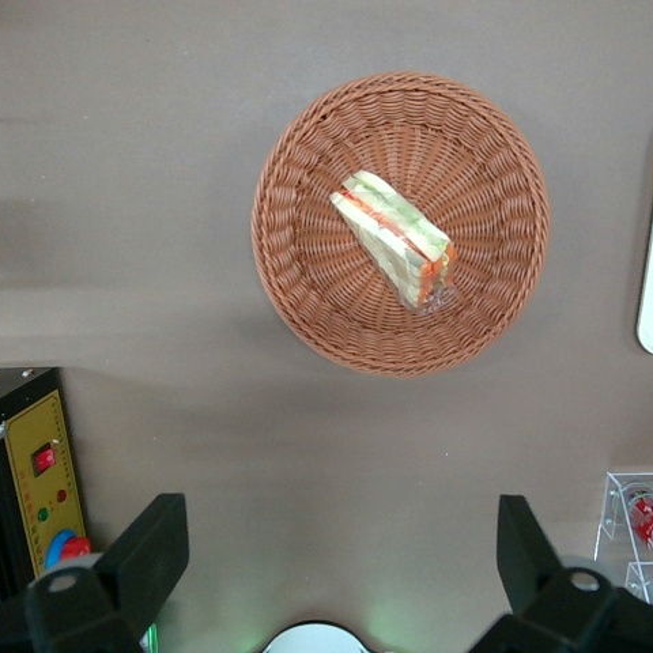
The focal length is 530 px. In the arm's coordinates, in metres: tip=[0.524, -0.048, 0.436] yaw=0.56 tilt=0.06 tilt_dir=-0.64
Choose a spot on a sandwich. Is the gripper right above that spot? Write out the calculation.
Sandwich: pixel (395, 238)
Going straight down, the gripper lands at: (363, 295)
Error right in the image ~ 0.030 m
Error up in the image ~ 0.065 m
Image right, in the arm's axes = (cos(yaw), sin(yaw)) = (cos(0.56), sin(0.56)) = (0.847, 0.531)
Image up, in the arm's axes = (-sin(yaw), cos(yaw)) = (-0.531, 0.847)
Move = error right * image right + error up * image up = 0.030 * (0.847, 0.531) + 0.065 * (-0.531, 0.847) = (-0.009, 0.071) m
Goal = tip + move = (0.524, -0.048) + (-0.009, 0.071) = (0.515, 0.023) m
Length of the move = sqrt((-0.009)**2 + 0.071**2) = 0.072 m
Lined up (within 0.02 m)? 0.072 >= 0.02, so no
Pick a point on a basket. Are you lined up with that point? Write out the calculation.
Basket: pixel (505, 151)
Going straight down, the gripper lands at: (363, 295)
Error right in the image ~ 0.142 m
Error up in the image ~ 0.145 m
Image right, in the arm's axes = (cos(yaw), sin(yaw)) = (cos(0.56), sin(0.56)) = (0.847, 0.531)
Image up, in the arm's axes = (-sin(yaw), cos(yaw)) = (-0.531, 0.847)
Move = error right * image right + error up * image up = 0.142 * (0.847, 0.531) + 0.145 * (-0.531, 0.847) = (0.043, 0.198) m
Goal = tip + move = (0.524, -0.048) + (0.043, 0.198) = (0.567, 0.150) m
Length of the move = sqrt(0.043**2 + 0.198**2) = 0.203 m
Lined up (within 0.02 m)? 0.203 >= 0.02, so no
